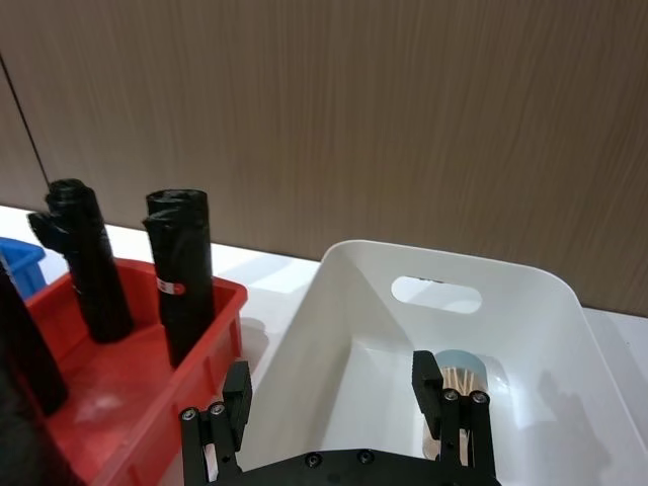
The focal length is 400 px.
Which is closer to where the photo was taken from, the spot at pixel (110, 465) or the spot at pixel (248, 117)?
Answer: The spot at pixel (110, 465)
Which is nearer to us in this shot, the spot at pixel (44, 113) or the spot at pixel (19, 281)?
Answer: The spot at pixel (19, 281)
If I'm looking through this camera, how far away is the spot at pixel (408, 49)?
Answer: 38.0 centimeters
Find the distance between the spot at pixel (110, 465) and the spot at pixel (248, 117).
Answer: 36.0 centimeters
